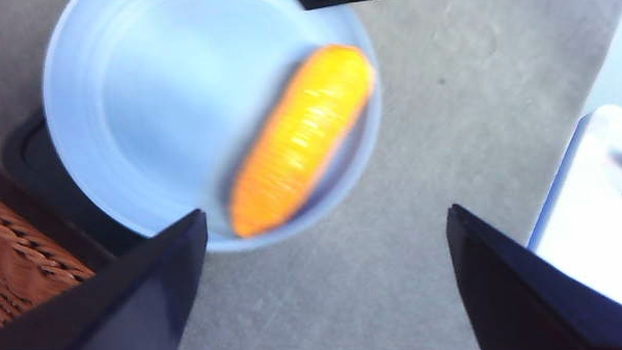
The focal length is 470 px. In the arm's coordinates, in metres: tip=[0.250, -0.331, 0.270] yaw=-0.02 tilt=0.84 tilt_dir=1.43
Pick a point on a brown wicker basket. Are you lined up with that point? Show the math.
Brown wicker basket: at (31, 269)
Going straight down, the gripper lands at: (286, 303)
Offset right in the picture ≈ -0.153 m
Offset up in the picture ≈ 0.014 m
Picture right, in the arm's axes = (cos(yaw), sin(yaw)) = (cos(-0.02), sin(-0.02)) = (1.000, -0.020)
Picture up, in the arm's axes = (-sin(yaw), cos(yaw)) = (0.020, 1.000)
Move = offset right × picture right + offset up × picture up = -0.153 × (1.000, -0.020) + 0.014 × (0.020, 1.000) = (-0.153, 0.017) m
Target = tip + move = (0.250, -0.331) + (-0.153, 0.017) = (0.097, -0.314) m
Distance to move = √((-0.153)² + 0.017²) = 0.154 m
Lined up (within 0.02 m)? 0.154 ≥ 0.02, so no
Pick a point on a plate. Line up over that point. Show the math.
Plate: at (177, 48)
Going straight down, the gripper lands at: (286, 303)
Offset right in the picture ≈ -0.089 m
Offset up in the picture ≈ 0.170 m
Picture right, in the arm's axes = (cos(yaw), sin(yaw)) = (cos(-0.02), sin(-0.02)) = (1.000, -0.020)
Picture up, in the arm's axes = (-sin(yaw), cos(yaw)) = (0.020, 1.000)
Move = offset right × picture right + offset up × picture up = -0.089 × (1.000, -0.020) + 0.170 × (0.020, 1.000) = (-0.086, 0.172) m
Target = tip + move = (0.250, -0.331) + (-0.086, 0.172) = (0.164, -0.159) m
Distance to move = √((-0.086)² + 0.172²) = 0.192 m
Lined up before moving (within 0.02 m)? 0.192 ≥ 0.02, so no
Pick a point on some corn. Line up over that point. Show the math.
Corn: at (326, 95)
Going straight down, the gripper lands at: (286, 303)
Offset right in the picture ≈ 0.020 m
Offset up in the picture ≈ 0.128 m
Picture right, in the arm's axes = (cos(yaw), sin(yaw)) = (cos(-0.02), sin(-0.02)) = (1.000, -0.020)
Picture up, in the arm's axes = (-sin(yaw), cos(yaw)) = (0.020, 1.000)
Move = offset right × picture right + offset up × picture up = 0.020 × (1.000, -0.020) + 0.128 × (0.020, 1.000) = (0.023, 0.128) m
Target = tip + move = (0.250, -0.331) + (0.023, 0.128) = (0.273, -0.203) m
Distance to move = √(0.023² + 0.128²) = 0.130 m
Lined up before moving (within 0.02 m)? 0.130 ≥ 0.02, so no
